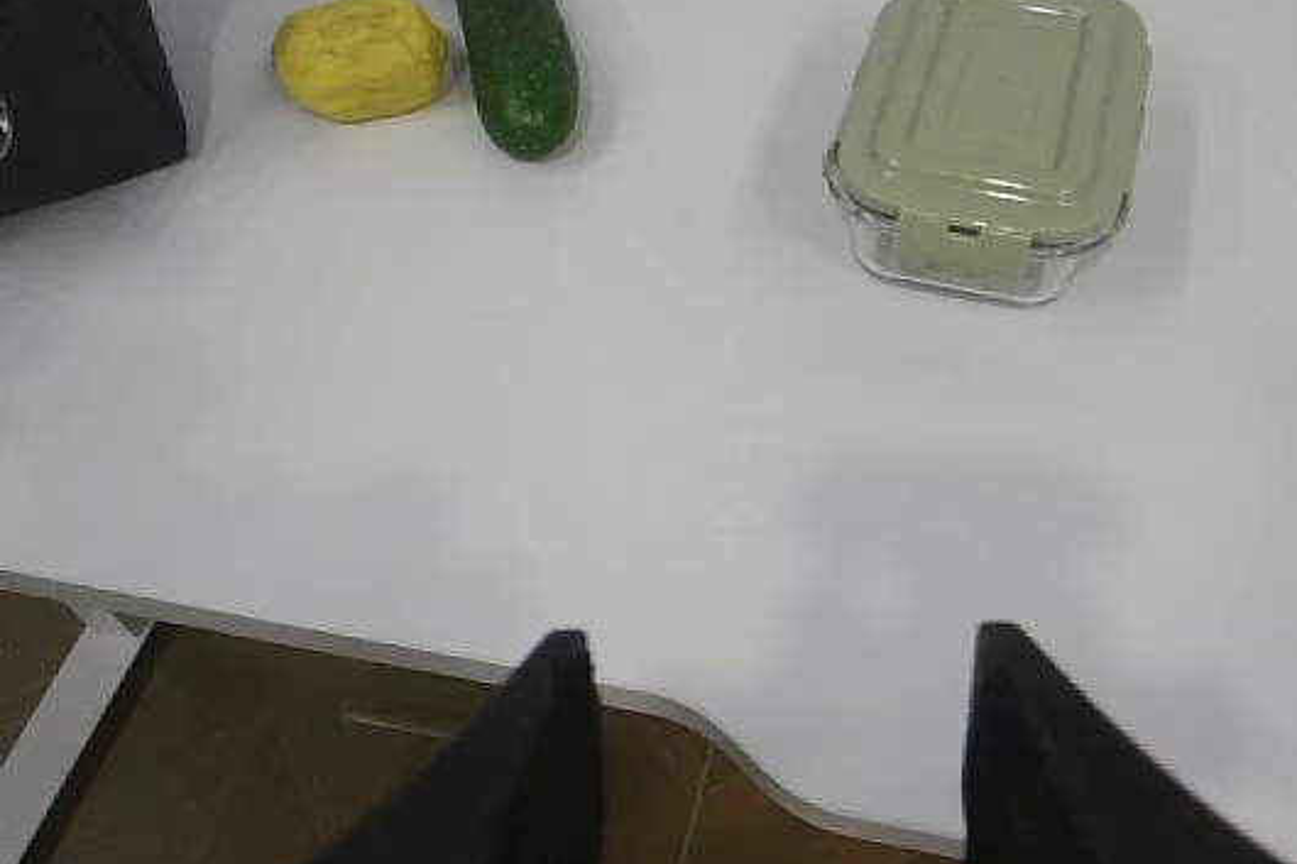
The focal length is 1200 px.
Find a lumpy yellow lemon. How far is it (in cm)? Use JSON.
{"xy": [363, 55], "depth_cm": 48.3}
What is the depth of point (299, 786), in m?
1.263
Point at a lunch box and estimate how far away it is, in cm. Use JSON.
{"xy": [989, 133], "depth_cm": 42.2}
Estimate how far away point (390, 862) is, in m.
0.078
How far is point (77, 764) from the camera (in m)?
1.237
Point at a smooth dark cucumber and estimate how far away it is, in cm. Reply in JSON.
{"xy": [510, 30], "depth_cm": 48.9}
